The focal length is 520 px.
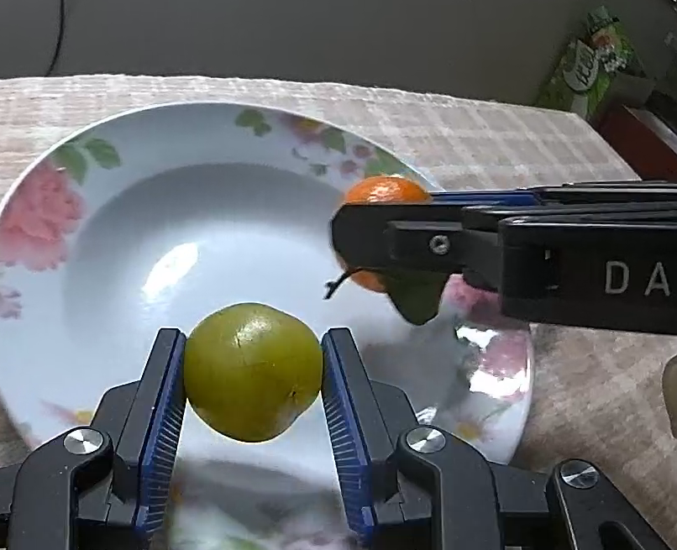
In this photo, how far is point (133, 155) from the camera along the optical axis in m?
0.178

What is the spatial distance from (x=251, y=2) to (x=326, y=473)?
538 millimetres

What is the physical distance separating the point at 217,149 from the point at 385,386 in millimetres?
135

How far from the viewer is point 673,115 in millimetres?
919

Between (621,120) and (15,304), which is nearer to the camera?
(15,304)

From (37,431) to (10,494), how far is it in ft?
0.114

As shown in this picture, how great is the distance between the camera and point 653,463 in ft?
0.629

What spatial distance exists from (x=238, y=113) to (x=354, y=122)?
0.359 ft

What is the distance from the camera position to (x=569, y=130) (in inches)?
16.51

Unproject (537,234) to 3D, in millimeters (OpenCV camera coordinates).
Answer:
(36, -6, 88)

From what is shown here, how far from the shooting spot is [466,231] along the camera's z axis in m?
0.121

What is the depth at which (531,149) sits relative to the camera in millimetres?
361

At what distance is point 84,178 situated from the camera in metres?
0.161

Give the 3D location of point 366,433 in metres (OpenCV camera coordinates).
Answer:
(0.005, 0.028, 0.088)

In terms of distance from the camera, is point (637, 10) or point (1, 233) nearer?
point (1, 233)

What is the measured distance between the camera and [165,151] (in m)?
0.187

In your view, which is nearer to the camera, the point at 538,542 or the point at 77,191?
the point at 538,542

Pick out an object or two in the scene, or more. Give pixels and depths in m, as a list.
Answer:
- green leaf (416, 298): 0.163 m
- green round fruit (254, 371): 0.107 m
